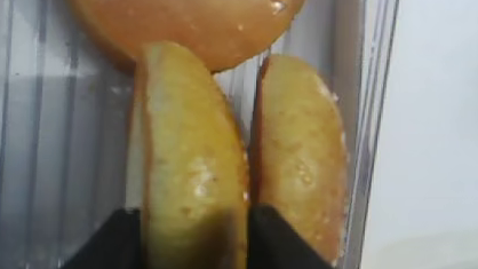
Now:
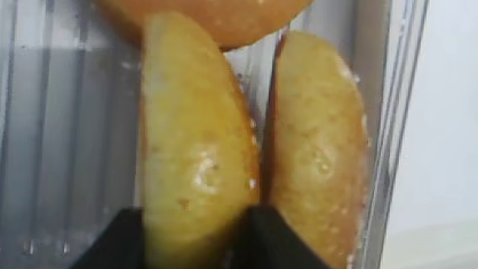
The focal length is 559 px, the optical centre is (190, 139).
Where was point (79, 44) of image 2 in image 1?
[70, 70]
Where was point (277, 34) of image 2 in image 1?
[258, 58]
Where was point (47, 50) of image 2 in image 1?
[40, 77]
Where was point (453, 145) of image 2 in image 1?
[433, 159]
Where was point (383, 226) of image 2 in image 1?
[367, 237]
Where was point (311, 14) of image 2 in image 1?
[290, 38]
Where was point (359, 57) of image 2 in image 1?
[337, 77]
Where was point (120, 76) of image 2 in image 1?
[110, 99]
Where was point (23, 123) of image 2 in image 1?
[18, 145]
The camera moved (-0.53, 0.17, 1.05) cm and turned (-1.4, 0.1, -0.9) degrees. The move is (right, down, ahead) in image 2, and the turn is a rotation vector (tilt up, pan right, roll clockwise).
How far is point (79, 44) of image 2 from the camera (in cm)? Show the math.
Match in image 1: (70, 70)
Lens distortion: small
Corrected for the turn = (70, 70) rotated by (1.4, -0.1, 0.9) degrees = (70, 54)
Shift in y = 54 - 44 = 10 px
Pixels from centre = 54 - 139 = -85 px
Depth = (focal length × move down - pixels from centre × move ahead) / shift = (559 × 0.17 - (-85) × 1.05) / 10 = (95.03 - (-89.25)) / 10 = 184.28 / 10 = 18.4 cm
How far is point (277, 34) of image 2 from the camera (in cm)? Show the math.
Match in image 1: (258, 58)
Lens distortion: small
Corrected for the turn = (258, 58) rotated by (1.4, -0.1, 0.9) degrees = (259, 45)
Shift in x = 259 - 277 = -18 px
Pixels from centre = 259 - 190 = 69 px
Depth = (focal length × move right - pixels from centre × move ahead) / shift = (559 × (-0.53) - 69 × 1.05) / (-18) = (-296.27 - 72.45) / (-18) = -368.72 / (-18) = 20.5 cm
